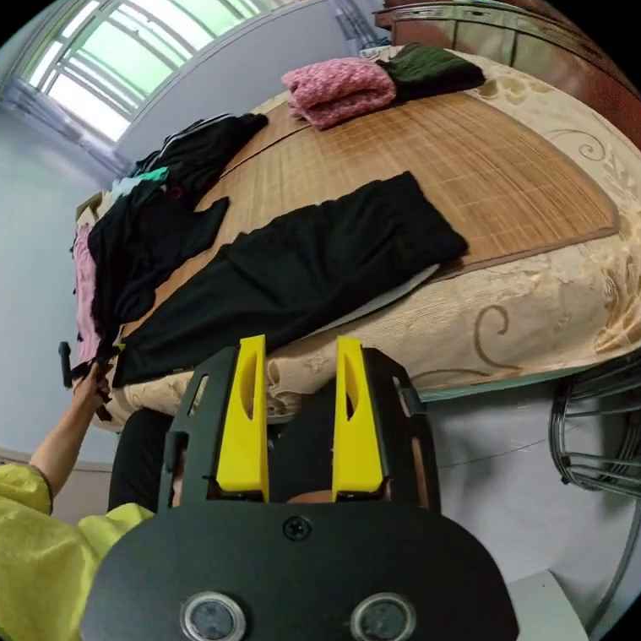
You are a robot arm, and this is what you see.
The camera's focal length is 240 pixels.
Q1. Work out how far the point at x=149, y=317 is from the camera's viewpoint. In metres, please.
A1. About 0.541 m

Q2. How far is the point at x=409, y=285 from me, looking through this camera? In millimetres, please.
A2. About 258 mm

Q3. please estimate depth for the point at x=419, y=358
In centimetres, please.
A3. About 26.9 cm

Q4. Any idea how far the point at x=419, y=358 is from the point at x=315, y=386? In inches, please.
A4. About 5.7 in

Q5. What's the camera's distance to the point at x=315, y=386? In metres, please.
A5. About 0.321 m

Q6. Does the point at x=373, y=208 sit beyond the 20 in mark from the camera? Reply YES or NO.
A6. NO

